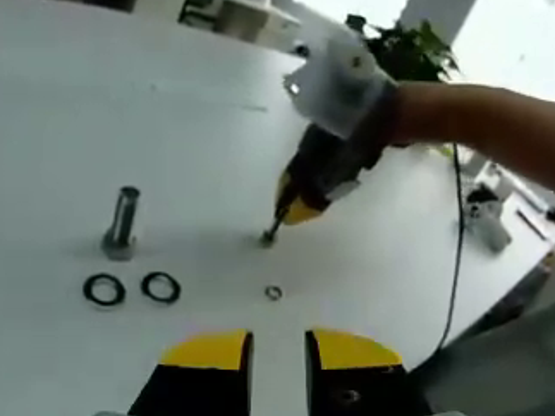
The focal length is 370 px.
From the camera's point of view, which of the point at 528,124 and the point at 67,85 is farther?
the point at 67,85

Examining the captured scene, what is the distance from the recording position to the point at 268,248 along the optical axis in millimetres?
414

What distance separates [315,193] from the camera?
351 millimetres

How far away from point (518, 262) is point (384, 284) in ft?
1.680

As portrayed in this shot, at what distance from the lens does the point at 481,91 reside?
27.2cm

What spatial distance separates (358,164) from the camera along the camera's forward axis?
0.320 meters

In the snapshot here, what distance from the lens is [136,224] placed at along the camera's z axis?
0.350 metres

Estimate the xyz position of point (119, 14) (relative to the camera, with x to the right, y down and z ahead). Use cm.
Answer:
(-48.8, -58.3, 93.1)

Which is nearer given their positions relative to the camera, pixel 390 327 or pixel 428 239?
pixel 390 327

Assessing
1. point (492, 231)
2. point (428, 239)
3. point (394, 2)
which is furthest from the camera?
point (394, 2)

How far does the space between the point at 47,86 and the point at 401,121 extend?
506mm

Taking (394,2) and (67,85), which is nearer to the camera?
(67,85)

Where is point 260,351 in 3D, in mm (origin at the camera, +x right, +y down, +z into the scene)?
(-14, 124, 299)

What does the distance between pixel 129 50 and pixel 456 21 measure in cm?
306.4

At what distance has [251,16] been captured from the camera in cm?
333.2

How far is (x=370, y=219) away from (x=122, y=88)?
468 millimetres

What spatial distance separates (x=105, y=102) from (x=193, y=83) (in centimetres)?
24.4

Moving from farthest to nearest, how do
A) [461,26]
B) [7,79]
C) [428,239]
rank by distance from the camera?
[461,26] → [428,239] → [7,79]

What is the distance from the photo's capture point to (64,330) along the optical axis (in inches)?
9.03

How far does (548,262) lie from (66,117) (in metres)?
2.656

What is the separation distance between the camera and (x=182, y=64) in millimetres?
780

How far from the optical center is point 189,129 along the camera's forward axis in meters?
0.550

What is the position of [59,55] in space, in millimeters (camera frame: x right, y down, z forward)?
(-412, -276, 554)
